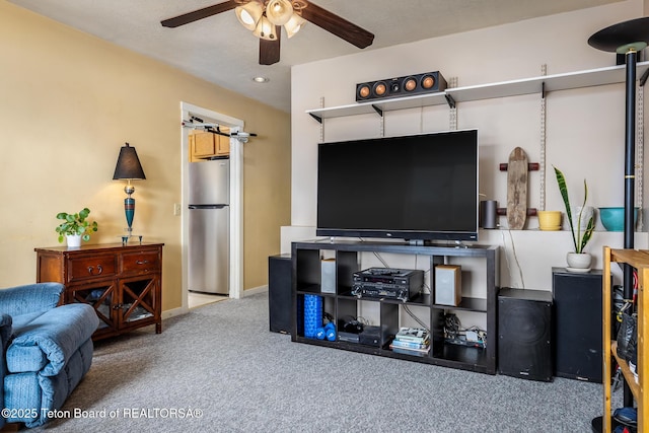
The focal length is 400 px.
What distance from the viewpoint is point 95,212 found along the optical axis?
3.34 m

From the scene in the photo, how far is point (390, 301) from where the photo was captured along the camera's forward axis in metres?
2.86

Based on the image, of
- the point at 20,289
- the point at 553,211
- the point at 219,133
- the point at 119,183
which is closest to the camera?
the point at 20,289

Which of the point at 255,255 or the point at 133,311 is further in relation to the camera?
the point at 255,255

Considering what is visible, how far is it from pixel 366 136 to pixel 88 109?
2.37 m

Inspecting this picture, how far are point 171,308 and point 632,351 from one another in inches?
147

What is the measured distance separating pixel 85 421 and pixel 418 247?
7.10 feet

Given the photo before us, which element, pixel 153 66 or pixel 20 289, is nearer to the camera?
pixel 20 289

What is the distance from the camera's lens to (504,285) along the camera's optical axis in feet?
9.73

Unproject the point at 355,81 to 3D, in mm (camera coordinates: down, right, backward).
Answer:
(-1253, 287, -3682)

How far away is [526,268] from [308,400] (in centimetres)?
182

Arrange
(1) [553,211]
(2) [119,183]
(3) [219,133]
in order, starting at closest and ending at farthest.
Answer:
1. (1) [553,211]
2. (2) [119,183]
3. (3) [219,133]

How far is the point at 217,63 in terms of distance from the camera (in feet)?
12.8

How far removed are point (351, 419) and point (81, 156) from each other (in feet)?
9.44

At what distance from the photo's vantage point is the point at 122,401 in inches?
84.7

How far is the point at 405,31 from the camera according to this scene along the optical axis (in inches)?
127

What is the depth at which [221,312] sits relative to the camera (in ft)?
13.8

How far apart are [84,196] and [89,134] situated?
52 cm

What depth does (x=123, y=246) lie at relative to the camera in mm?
3123

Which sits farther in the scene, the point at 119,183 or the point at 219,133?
the point at 219,133

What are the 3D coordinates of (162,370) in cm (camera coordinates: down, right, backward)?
(101, -106, -259)

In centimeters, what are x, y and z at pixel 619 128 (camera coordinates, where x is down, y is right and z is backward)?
(-62, 206, -277)

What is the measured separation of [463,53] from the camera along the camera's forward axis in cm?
323
